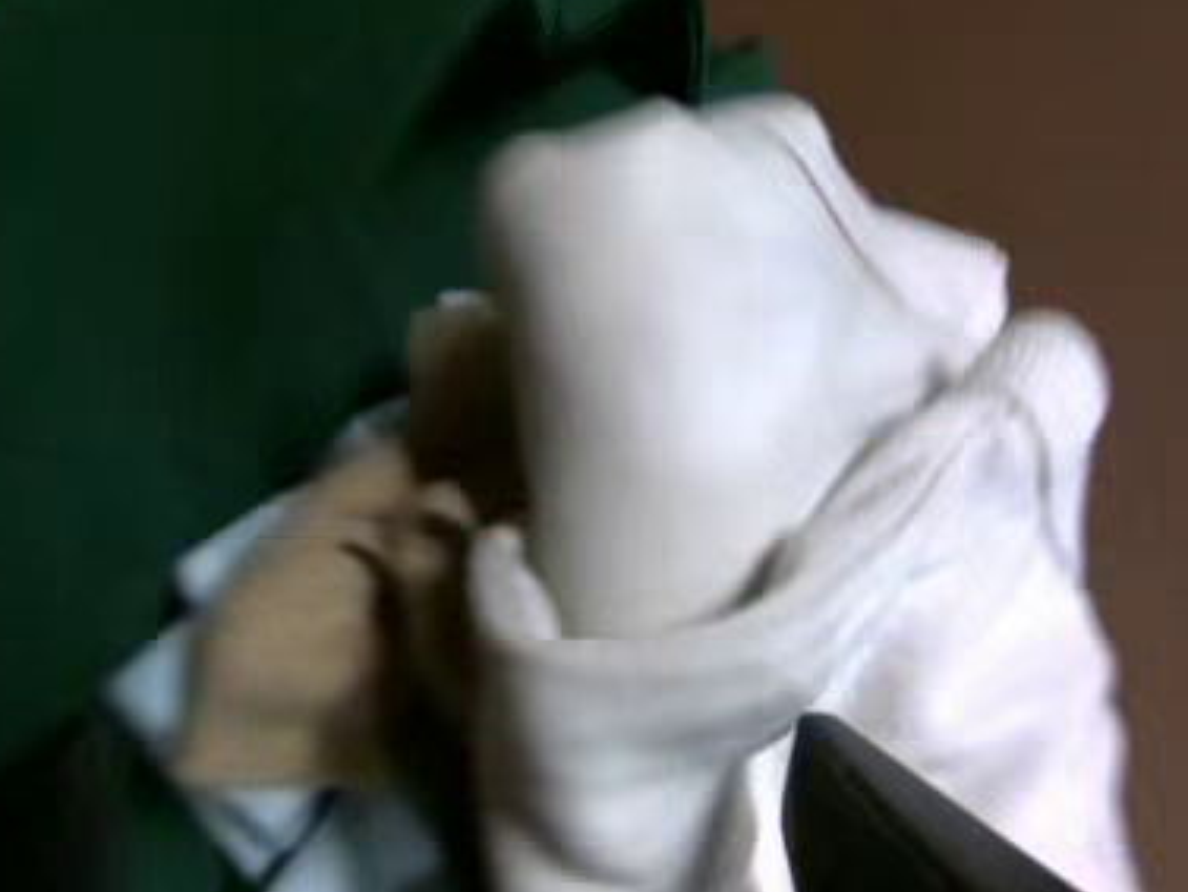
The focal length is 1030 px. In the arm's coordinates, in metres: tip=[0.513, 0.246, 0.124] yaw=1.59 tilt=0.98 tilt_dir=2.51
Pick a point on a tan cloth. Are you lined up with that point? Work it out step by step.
Tan cloth: at (329, 666)
Spot straight below the gripper: (393, 759)
Error right in the picture ≈ -0.006 m
Error up in the picture ≈ 0.009 m
Picture right, in the arm's axes = (cos(yaw), sin(yaw)) = (cos(1.59), sin(1.59)) = (-0.019, 1.000)
Picture up, in the arm's axes = (-sin(yaw), cos(yaw)) = (-1.000, -0.019)
Move = error right * picture right + error up * picture up = -0.006 * (-0.019, 1.000) + 0.009 * (-1.000, -0.019) = (-0.009, -0.006) m
Goal = tip + move = (0.513, 0.246) + (-0.009, -0.006) = (0.504, 0.240) m
Length of the move = sqrt((-0.009)^2 + (-0.006)^2) = 0.011 m
Lined up (within 0.02 m)? 0.011 < 0.02, so yes
